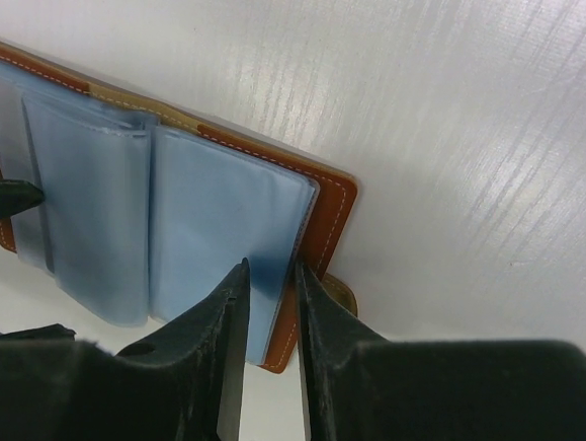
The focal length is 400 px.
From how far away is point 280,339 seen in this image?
6.52 inches

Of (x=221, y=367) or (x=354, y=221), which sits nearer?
(x=221, y=367)

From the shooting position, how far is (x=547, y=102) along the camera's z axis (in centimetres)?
10.4

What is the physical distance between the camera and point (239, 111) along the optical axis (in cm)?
13.2

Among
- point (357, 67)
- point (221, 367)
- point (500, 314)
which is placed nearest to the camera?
point (221, 367)

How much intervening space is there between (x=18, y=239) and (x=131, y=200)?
79 millimetres

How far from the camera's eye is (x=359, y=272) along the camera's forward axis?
14.7 centimetres

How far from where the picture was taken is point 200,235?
0.14m

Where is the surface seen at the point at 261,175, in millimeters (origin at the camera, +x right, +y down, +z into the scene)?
(-10, -14, 128)

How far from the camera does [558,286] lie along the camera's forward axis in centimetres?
12.7

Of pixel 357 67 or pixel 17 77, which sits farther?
pixel 17 77

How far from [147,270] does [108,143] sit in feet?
0.18

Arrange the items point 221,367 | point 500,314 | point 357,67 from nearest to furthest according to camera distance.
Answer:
point 221,367, point 357,67, point 500,314

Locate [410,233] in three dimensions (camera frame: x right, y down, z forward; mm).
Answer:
(39, 4, 134)

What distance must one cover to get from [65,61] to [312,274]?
4.66 inches

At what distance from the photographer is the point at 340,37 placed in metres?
0.11

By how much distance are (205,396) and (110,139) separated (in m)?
0.10

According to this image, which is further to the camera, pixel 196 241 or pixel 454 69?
pixel 196 241

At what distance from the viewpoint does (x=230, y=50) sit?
0.12 m

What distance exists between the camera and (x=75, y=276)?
174 millimetres

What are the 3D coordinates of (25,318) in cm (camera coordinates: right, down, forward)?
(-16.2, 6.0, 23.7)

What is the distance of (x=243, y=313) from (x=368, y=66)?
3.41 inches

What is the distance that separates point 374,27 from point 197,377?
97mm
